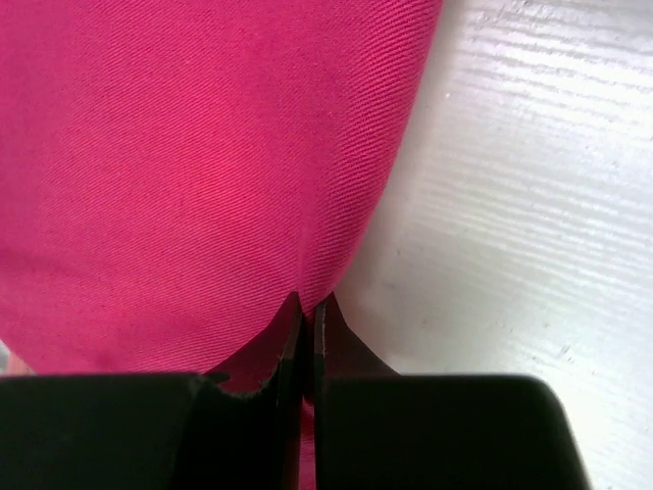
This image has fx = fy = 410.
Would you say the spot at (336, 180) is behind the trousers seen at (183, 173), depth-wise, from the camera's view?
No.
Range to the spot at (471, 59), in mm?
About 143 mm from the camera.
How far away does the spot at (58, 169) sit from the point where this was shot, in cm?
It's 19.1 cm away.
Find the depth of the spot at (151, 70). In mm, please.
I'd say 163 mm.
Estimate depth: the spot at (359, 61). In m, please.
Somewhere near 0.120 m.
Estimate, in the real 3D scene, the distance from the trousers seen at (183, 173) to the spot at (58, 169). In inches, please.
It comes to 2.9 in.
